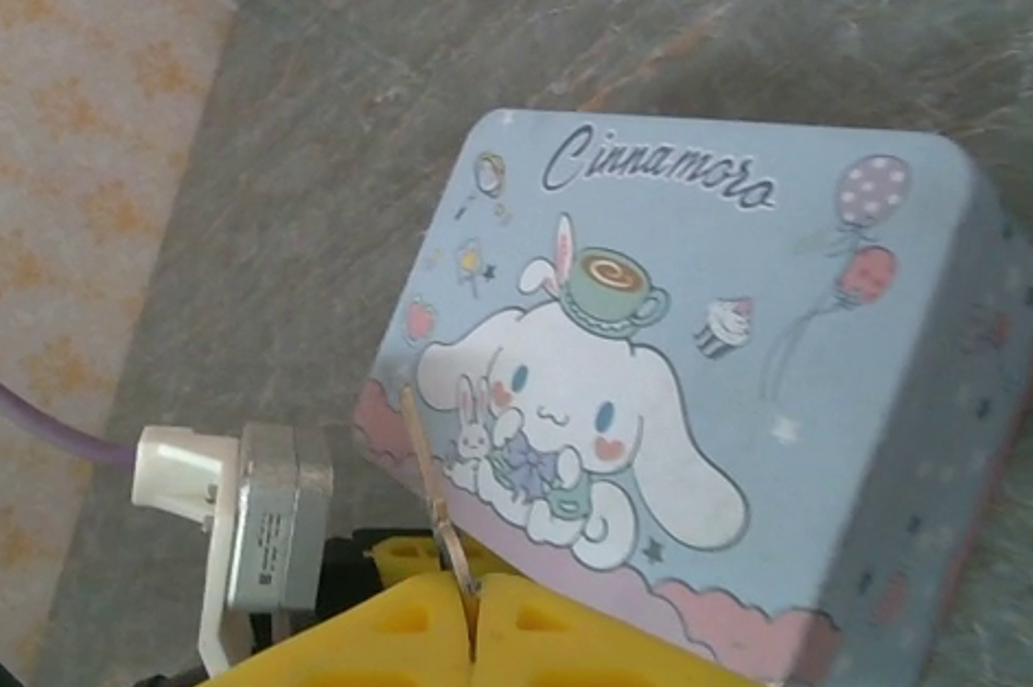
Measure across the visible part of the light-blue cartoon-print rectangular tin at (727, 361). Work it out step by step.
Actual size ≈ 18.2 cm
Endpoints: (423, 243), (997, 466)
Apparent size = √((997 − 423)² + (466 − 243)²) = 616 px
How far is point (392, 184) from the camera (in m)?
0.475
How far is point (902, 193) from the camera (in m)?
0.181
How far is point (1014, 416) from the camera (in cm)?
21.5
